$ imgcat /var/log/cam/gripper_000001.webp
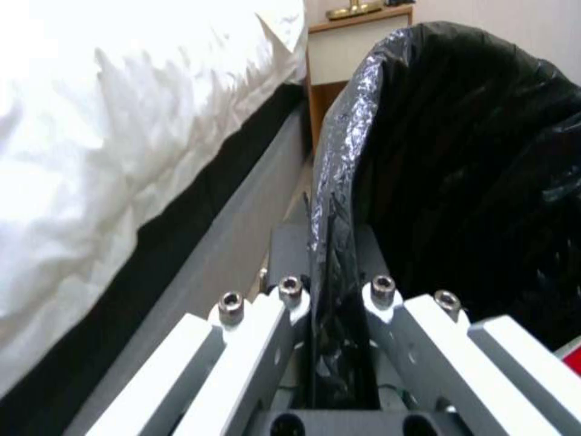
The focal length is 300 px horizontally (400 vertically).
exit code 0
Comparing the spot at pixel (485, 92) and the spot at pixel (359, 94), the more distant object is the spot at pixel (485, 92).
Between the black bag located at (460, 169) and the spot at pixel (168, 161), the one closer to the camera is the black bag located at (460, 169).
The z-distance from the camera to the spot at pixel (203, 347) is 8 cm.
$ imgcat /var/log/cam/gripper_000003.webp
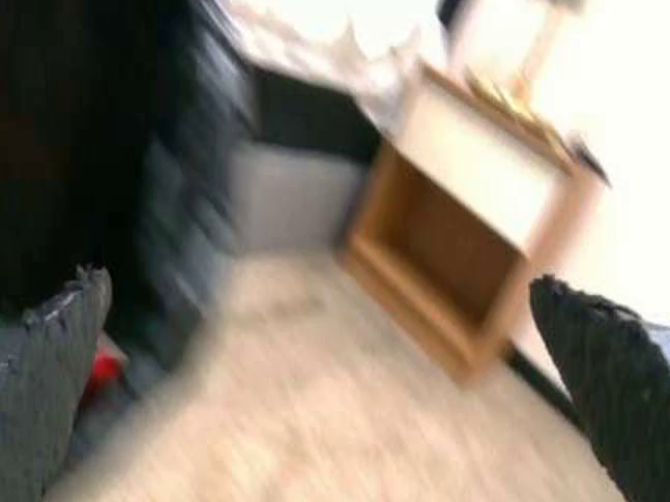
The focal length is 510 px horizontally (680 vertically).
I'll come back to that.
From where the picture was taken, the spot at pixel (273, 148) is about 104 cm away.
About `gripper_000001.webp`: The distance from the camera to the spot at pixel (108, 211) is 35 cm.
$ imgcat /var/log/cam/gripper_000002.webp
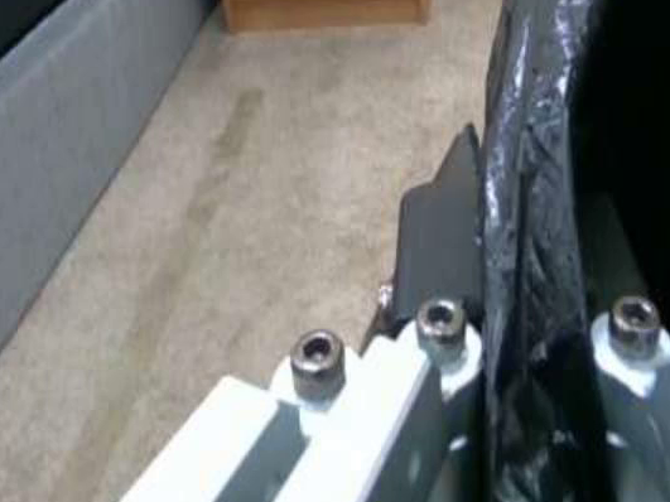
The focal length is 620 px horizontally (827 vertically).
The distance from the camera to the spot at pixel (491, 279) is 9 cm.
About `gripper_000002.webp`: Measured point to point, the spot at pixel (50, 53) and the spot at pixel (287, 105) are 35 cm apart.
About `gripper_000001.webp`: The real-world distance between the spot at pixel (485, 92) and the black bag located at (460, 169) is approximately 4 cm.
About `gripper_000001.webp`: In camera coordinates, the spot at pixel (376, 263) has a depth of 10 cm.
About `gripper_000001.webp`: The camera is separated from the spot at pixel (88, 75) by 33 cm.
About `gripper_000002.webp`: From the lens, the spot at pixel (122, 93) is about 94 cm away.
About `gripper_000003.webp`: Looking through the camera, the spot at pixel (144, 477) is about 57 cm away.
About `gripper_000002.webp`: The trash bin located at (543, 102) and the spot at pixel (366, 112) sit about 89 cm from each other.
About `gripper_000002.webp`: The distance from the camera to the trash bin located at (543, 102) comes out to 10 cm.
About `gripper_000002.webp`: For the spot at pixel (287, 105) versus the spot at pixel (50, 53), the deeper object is the spot at pixel (287, 105).
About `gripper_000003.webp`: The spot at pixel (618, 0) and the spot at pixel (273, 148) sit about 88 cm from each other.
